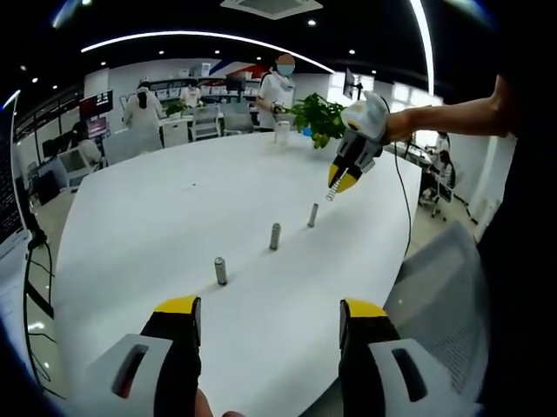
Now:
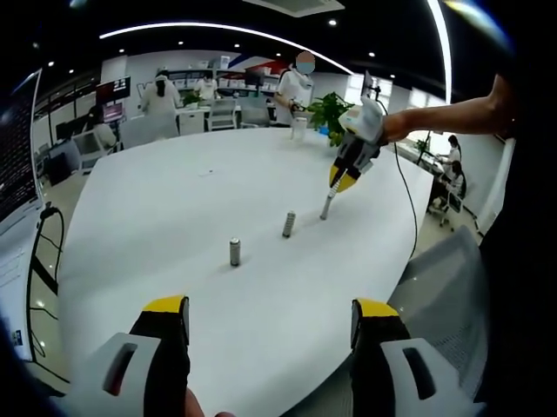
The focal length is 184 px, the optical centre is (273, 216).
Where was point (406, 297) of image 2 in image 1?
[403, 297]
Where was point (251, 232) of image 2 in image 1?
[237, 247]
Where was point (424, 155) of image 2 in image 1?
[410, 148]
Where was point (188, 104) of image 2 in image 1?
[171, 114]
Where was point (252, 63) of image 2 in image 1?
[233, 69]
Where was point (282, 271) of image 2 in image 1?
[271, 286]
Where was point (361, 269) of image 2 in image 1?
[353, 276]
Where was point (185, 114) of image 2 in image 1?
[169, 124]
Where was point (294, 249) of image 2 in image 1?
[282, 262]
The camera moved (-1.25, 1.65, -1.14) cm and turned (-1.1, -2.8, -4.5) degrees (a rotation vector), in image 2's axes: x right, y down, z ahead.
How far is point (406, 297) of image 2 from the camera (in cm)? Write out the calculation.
In image 1: (403, 297)
Lens distortion: too large to triangulate
Depth ≈ 28.9 cm
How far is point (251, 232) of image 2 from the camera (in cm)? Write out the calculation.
In image 1: (237, 247)
Lens distortion: small
With the camera's turn undone = (237, 247) rotated by (1.1, 2.8, 4.5) degrees = (244, 241)
Parallax in y = 241 - 232 = 9 px, too small to triangulate
Depth ≈ 36.0 cm
